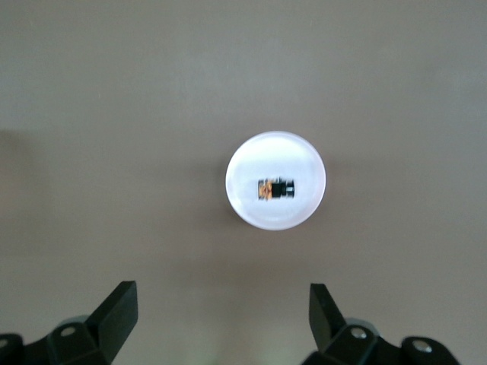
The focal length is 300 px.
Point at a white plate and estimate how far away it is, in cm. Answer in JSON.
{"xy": [272, 155], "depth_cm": 55.1}
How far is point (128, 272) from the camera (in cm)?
61.5
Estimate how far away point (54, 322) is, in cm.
64.7
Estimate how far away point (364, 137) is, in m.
0.544
